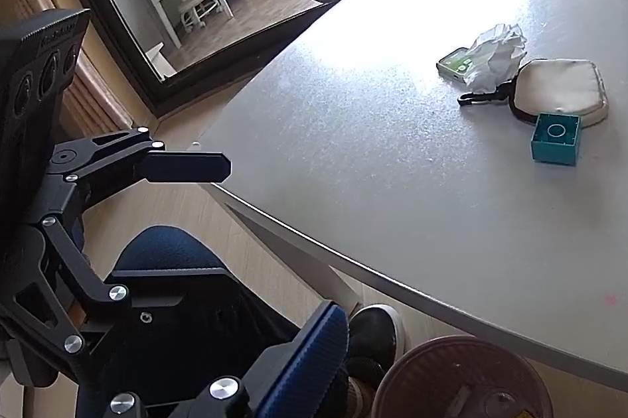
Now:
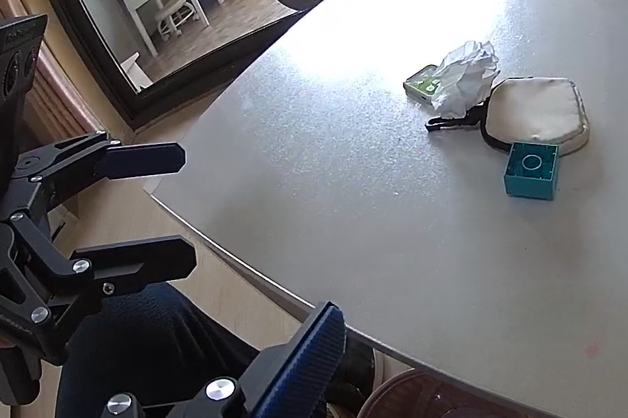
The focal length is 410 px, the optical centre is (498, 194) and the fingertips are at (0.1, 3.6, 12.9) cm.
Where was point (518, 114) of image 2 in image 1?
[543, 91]
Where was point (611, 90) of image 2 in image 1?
out of view
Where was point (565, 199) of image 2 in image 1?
[587, 166]
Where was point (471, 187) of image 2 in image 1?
[500, 155]
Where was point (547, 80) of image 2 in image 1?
[570, 61]
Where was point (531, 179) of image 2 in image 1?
[556, 145]
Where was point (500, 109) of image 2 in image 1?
[527, 86]
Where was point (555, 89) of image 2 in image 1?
[578, 70]
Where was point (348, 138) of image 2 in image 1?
[384, 112]
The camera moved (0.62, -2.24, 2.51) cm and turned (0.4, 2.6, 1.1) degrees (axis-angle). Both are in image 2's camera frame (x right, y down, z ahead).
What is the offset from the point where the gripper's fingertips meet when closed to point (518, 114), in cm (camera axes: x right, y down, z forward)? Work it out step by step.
Match in image 1: (543, 91)
Lens distortion: too large to triangulate
Estimated depth ≈ 30.2 cm
Right of the camera = (x - centre x) × depth / focal length = (518 - 498) × 30.2 / 410 = 1.5 cm
Down from the camera = (y - centre y) × depth / focal length = (114 - 194) × 30.2 / 410 = -5.9 cm
Offset = (right, down, depth) - fingertips = (1.5, -5.9, 30.2) - (0.1, 3.6, 12.9) = (1.4, -9.5, 17.3) cm
Would closing now pinch that exact spot? no
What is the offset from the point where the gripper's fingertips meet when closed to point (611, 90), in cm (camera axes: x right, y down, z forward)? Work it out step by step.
Match in image 1: out of view, so can't triangulate
Estimated depth ≈ 33.1 cm
Right of the camera ≈ 9.5 cm
Down from the camera ≈ -8.8 cm
Offset = (right, down, depth) - fingertips = (9.5, -8.8, 33.1) - (0.1, 3.6, 12.9) = (9.4, -12.4, 20.2) cm
Would closing now pinch that exact spot? no
